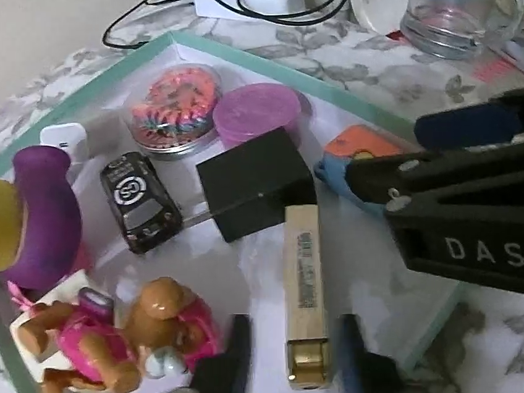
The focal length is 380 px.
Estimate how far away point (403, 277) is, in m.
0.17
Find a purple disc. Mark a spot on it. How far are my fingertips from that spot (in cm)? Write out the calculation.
Where the fingertips would meet: pixel (290, 327), depth ≈ 13.1 cm
Purple disc: pixel (256, 109), depth ≈ 20.6 cm
Ahead = object depth − fingertip depth = 20.6 − 13.1 = 7.5 cm
Right of the fingertips ≈ -1.9 cm
Down from the fingertips ≈ -10.2 cm
Distance = √(ahead² + right² + down²) = √(7.5² + (-1.9)² + (-10.2)²) = 12.8 cm
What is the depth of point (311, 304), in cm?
14.5
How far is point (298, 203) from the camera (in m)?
0.18
